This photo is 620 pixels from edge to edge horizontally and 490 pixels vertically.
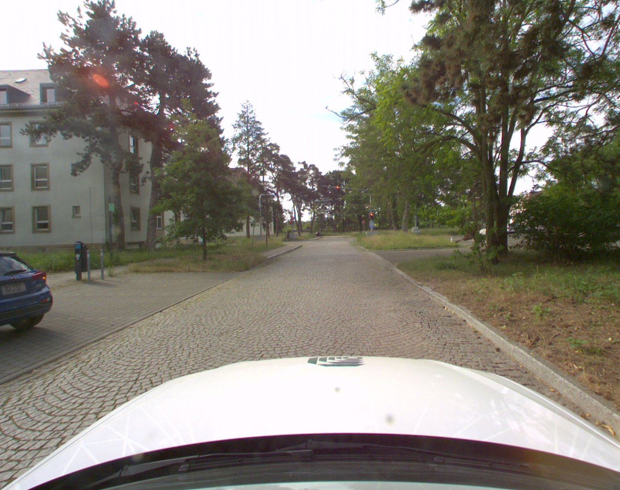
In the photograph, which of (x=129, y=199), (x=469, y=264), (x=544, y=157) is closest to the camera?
(x=469, y=264)

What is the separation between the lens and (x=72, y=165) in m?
25.8

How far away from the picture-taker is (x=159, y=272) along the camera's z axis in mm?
14957

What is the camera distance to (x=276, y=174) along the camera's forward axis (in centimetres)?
6009

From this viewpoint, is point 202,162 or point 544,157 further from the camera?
point 202,162

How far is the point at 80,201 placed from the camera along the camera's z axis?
28.5 m

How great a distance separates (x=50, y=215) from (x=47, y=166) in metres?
3.96

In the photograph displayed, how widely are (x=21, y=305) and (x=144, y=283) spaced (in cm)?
615

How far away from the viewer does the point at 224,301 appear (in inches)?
316

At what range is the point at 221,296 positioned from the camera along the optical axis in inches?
340

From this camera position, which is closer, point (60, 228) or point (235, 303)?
point (235, 303)

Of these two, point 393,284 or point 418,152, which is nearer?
point 393,284

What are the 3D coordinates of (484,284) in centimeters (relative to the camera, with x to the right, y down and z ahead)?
(338, 75, 633)

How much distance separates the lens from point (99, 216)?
2840cm

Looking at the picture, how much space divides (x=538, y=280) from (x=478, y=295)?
118cm

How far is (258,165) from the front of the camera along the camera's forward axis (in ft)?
186

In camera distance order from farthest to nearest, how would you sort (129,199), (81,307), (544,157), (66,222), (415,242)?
(129,199), (66,222), (415,242), (544,157), (81,307)

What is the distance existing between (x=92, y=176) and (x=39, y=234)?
21.0 ft

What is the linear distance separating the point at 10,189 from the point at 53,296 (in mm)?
30484

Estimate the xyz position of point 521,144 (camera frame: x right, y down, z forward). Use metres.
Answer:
(7.83, -3.65, 11.80)

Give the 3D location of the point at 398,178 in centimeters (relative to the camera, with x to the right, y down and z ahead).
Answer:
(359, -264, 1328)

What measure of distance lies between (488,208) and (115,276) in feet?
46.0

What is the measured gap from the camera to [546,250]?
32.9 ft
